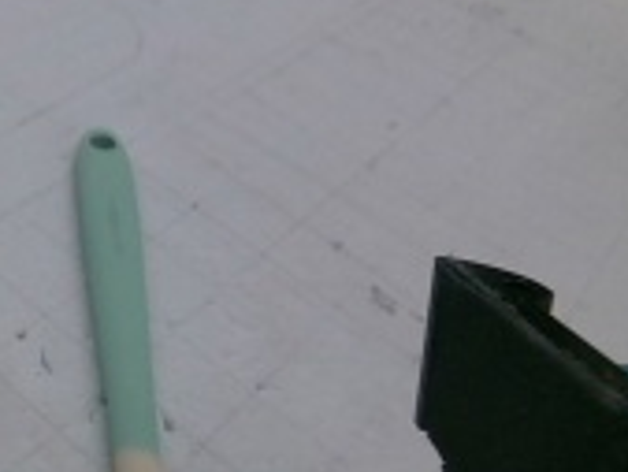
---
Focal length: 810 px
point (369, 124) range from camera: 28 centimeters
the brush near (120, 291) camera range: 19 centimeters
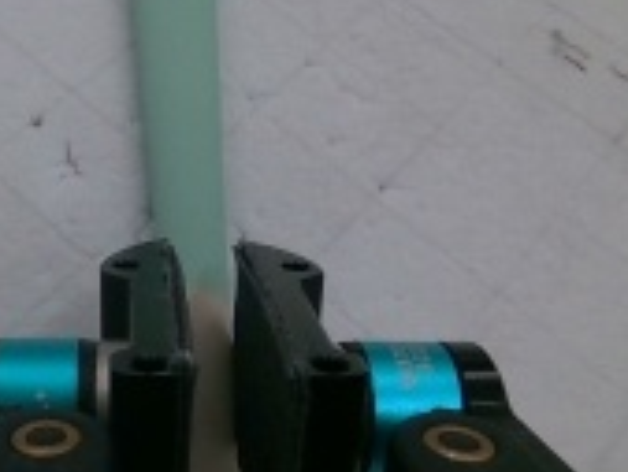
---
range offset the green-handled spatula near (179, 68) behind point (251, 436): 5 centimeters
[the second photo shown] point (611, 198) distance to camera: 15 centimeters
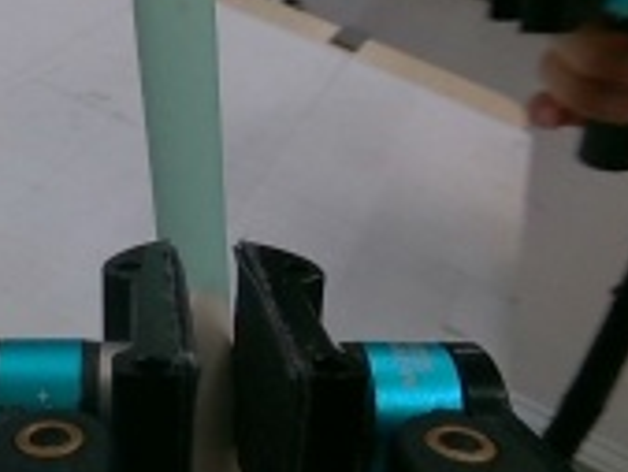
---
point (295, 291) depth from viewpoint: 9 centimeters
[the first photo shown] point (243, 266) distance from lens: 21 centimeters
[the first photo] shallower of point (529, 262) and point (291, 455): Point (291, 455)
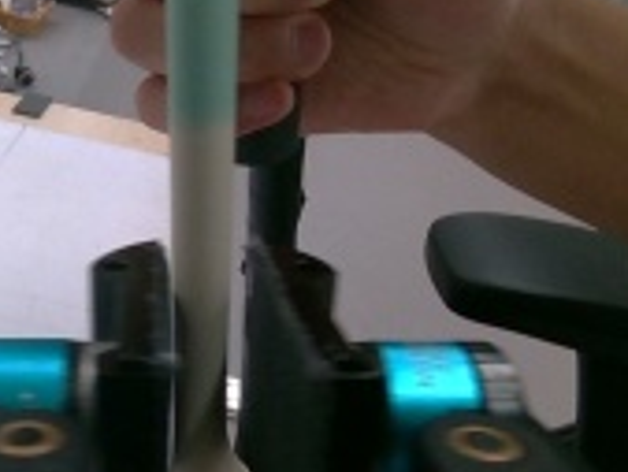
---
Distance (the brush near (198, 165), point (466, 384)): 3 centimeters
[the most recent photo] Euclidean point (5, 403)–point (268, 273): 4 centimeters
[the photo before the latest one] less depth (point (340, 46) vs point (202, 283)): Point (202, 283)
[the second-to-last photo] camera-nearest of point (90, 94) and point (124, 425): Point (124, 425)
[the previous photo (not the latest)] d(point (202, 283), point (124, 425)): 3 centimeters
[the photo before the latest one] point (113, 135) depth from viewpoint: 36 centimeters
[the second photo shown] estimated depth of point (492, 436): 7 centimeters
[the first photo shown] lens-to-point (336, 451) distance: 18 centimeters
